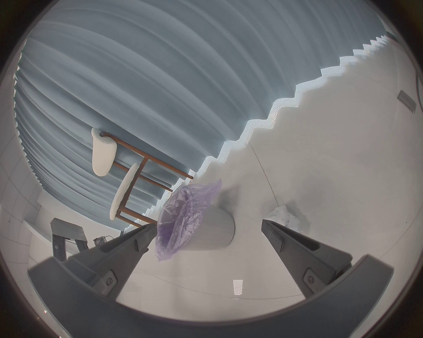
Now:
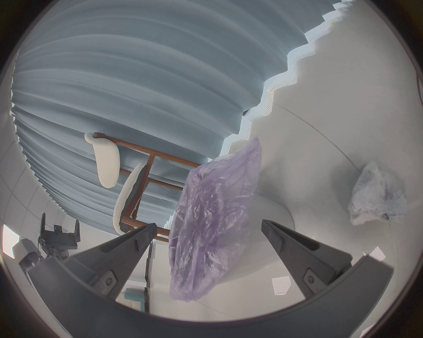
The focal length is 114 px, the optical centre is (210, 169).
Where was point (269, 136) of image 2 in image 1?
[237, 166]
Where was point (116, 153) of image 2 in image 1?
[114, 149]
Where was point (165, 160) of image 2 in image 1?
[155, 163]
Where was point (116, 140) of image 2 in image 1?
[116, 138]
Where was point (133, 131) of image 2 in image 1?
[133, 135]
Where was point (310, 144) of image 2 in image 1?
[257, 182]
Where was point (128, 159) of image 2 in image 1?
[122, 154]
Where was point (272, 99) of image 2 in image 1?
[248, 137]
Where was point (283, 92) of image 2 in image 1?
[257, 135]
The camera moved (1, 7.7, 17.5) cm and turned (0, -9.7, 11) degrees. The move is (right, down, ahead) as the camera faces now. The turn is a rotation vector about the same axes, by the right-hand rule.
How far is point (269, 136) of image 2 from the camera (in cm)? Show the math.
Match in image 1: (237, 166)
Lens distortion: too large to triangulate
Depth ≈ 39.5 cm
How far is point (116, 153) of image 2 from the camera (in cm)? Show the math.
Match in image 1: (114, 149)
Lens distortion: too large to triangulate
Depth ≈ 57.4 cm
